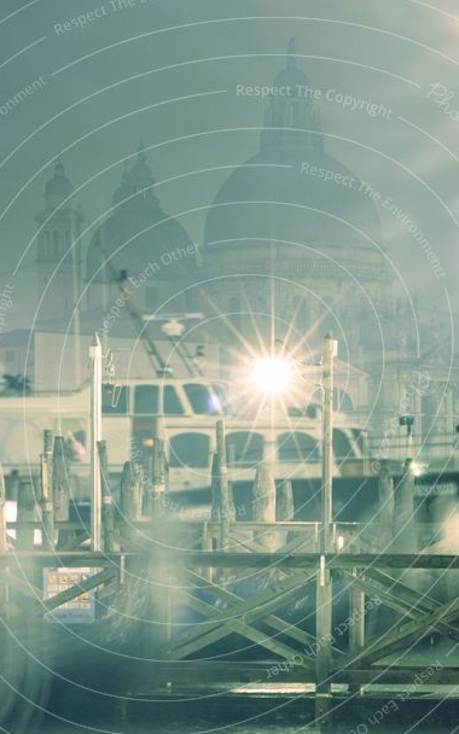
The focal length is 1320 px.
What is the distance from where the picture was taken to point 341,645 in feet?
81.5

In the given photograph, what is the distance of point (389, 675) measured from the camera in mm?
17668

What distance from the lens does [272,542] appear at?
35915mm

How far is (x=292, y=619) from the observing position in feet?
95.5

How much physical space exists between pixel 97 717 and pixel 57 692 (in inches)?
67.8

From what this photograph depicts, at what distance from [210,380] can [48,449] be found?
3302 cm

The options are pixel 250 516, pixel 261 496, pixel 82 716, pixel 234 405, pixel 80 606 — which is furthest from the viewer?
pixel 234 405

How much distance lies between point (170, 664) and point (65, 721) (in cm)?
169

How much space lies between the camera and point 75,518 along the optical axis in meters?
55.6

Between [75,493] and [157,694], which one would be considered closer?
[157,694]

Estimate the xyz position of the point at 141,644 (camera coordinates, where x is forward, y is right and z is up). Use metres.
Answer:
(23.51, -1.57, -4.96)

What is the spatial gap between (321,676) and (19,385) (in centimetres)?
6333

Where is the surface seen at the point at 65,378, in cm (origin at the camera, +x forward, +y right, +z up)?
(7680, -949, -67)

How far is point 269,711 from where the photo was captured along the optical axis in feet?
59.2

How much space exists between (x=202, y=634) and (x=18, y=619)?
845cm

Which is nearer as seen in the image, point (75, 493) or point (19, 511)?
point (19, 511)

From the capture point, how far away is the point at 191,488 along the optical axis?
63573mm

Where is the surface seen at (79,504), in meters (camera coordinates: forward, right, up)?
(60.74, -6.93, -6.32)

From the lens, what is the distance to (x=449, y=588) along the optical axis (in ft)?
106

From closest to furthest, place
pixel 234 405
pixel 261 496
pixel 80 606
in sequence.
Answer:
pixel 80 606 → pixel 261 496 → pixel 234 405

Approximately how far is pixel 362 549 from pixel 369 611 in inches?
182

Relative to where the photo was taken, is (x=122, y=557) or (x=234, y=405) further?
(x=234, y=405)

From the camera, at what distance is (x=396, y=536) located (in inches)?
1418
